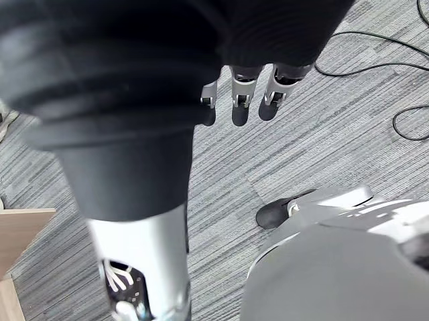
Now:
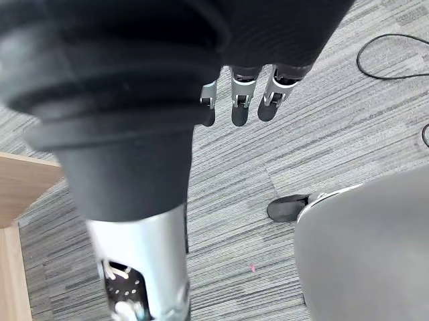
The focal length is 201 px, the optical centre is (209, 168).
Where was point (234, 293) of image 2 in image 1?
[239, 308]
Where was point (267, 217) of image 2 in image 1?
[257, 226]
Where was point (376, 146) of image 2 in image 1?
[346, 140]
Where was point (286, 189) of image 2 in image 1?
[270, 195]
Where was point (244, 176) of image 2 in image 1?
[228, 189]
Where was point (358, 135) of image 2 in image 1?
[327, 132]
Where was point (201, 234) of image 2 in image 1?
[196, 254]
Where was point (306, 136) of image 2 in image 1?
[279, 141]
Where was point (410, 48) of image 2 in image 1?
[361, 42]
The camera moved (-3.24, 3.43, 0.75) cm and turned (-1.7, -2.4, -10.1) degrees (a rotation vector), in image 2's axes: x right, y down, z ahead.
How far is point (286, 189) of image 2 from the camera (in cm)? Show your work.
In image 1: (270, 195)
Lens distortion: small
Without the rotation = (270, 195) rotated by (1.7, 2.4, 10.1) degrees = (274, 200)
Parallax in x = 274 - 286 = -12 px
Pixels from centre = 274 - 209 = 65 px
Depth = (focal length * move right - pixels from centre * move ahead) / parallax = (201 * (-3.24) - 65 * 0.75) / (-12) = (-651.24 - 48.75) / (-12) = -699.99 / (-12) = 58.3 cm
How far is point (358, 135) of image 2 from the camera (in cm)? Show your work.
In image 1: (327, 132)
Lens distortion: small
Without the rotation = (327, 132) rotated by (1.7, 2.4, 10.1) degrees = (344, 148)
Parallax in x = 344 - 358 = -14 px
Pixels from centre = 344 - 209 = 135 px
Depth = (focal length * move right - pixels from centre * move ahead) / parallax = (201 * (-3.24) - 135 * 0.75) / (-14) = (-651.24 - 101.25) / (-14) = -752.49 / (-14) = 53.7 cm
